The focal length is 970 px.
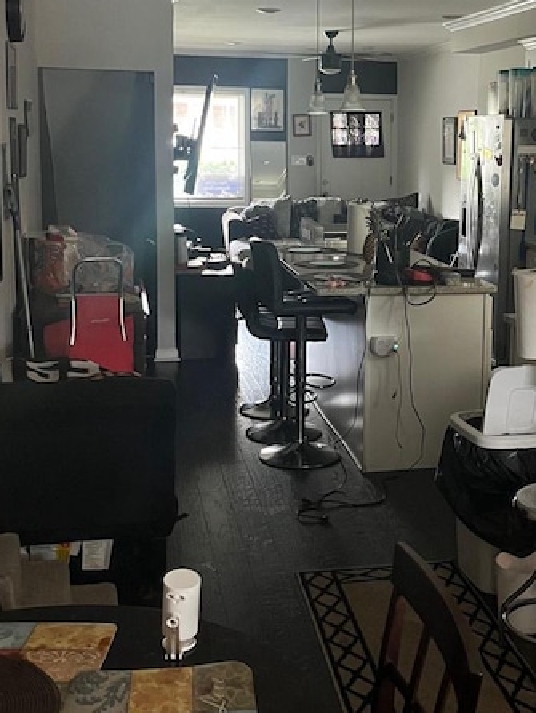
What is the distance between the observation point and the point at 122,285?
509cm

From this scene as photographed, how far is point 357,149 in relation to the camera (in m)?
11.3

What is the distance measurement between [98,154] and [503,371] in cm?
405

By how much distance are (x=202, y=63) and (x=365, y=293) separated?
7388 millimetres

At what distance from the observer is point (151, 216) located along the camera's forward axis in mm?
6553

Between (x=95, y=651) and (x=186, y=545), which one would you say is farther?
(x=186, y=545)

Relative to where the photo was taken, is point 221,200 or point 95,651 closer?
point 95,651

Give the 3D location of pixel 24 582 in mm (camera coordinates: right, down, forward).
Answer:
(-695, 645, 2970)

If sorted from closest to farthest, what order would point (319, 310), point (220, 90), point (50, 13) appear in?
point (319, 310)
point (50, 13)
point (220, 90)

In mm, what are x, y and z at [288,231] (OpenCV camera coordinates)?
(221, -1338, 10259)

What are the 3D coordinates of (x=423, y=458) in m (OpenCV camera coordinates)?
(0.75, 0.49, 4.72)

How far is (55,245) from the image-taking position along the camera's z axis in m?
4.97

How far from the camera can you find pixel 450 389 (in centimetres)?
466

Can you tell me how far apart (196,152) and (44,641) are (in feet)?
23.4

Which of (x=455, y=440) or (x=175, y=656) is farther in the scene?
(x=455, y=440)

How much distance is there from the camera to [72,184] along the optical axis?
650cm

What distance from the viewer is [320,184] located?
448 inches

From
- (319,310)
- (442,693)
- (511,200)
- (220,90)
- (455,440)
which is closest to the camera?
(442,693)

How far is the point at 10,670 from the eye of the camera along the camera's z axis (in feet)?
5.39

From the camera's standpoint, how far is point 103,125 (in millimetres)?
6375

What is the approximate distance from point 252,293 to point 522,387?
212 centimetres

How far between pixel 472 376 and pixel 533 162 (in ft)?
9.99

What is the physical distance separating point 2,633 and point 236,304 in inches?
210
